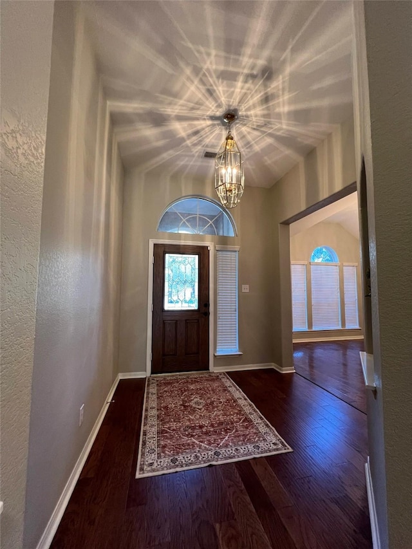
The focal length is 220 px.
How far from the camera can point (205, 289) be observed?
3.66 meters

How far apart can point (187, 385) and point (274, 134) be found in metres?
3.37

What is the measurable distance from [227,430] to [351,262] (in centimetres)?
625

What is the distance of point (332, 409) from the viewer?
2.42m

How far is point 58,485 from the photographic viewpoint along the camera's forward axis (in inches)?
47.9

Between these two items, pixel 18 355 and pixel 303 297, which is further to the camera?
pixel 303 297

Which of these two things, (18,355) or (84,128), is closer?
(18,355)

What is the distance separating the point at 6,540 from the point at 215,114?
10.1ft

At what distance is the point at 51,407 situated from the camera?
1.12 m

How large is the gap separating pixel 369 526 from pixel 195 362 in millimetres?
2592

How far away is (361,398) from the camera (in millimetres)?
2662

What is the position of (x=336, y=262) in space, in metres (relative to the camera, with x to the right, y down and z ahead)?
(3.74, -0.33, 6.33)

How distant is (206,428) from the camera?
206 cm

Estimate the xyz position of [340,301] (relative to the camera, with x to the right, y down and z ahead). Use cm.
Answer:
(377, 76, 620)

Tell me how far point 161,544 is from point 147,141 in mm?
3494

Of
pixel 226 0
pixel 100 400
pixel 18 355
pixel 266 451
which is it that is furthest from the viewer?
pixel 100 400

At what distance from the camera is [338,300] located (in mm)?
6215

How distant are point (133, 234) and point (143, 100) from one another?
5.84 ft

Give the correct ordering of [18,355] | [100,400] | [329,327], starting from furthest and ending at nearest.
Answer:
[329,327], [100,400], [18,355]

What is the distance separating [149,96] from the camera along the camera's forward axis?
2117 millimetres

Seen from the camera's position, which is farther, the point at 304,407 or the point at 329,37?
the point at 304,407

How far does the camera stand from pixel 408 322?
70cm

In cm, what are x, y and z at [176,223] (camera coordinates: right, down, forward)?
(-50, -86, 369)
